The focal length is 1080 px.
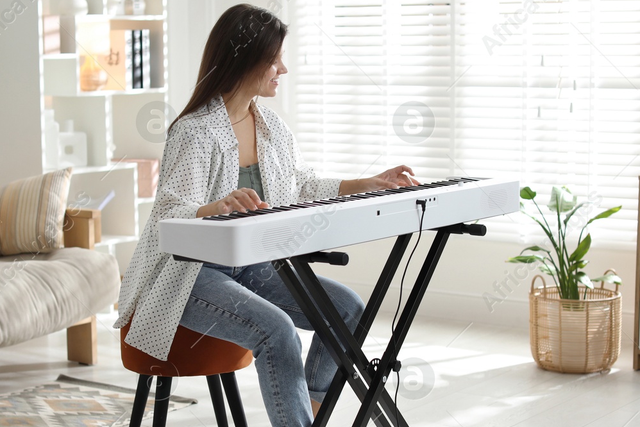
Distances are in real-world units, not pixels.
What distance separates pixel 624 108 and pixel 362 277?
151 centimetres

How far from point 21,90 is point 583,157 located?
2.40 metres

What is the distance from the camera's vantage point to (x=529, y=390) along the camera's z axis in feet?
12.3

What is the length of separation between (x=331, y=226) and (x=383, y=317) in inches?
109

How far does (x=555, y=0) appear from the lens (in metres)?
4.57

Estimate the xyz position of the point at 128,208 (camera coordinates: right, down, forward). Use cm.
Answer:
(-90, -3, 503)

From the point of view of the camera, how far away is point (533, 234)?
15.4 feet

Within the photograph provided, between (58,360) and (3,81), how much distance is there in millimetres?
1295

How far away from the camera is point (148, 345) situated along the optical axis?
261cm

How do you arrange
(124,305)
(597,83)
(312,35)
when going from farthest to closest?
1. (312,35)
2. (597,83)
3. (124,305)

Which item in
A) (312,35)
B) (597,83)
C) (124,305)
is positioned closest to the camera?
(124,305)

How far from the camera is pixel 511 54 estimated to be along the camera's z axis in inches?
186

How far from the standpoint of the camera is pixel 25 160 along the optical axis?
464 cm

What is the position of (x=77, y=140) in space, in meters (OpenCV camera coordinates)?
(-1.09, -0.33, 4.85)

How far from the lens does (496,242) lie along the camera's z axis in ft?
15.8

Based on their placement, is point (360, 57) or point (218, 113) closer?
point (218, 113)

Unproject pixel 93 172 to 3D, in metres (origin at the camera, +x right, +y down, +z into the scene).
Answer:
(-1.05, -0.19, 4.99)

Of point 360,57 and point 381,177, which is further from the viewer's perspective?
point 360,57

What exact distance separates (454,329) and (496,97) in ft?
3.41

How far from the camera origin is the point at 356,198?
2.43m

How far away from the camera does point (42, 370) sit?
13.2 feet

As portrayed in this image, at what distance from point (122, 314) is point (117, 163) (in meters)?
2.37
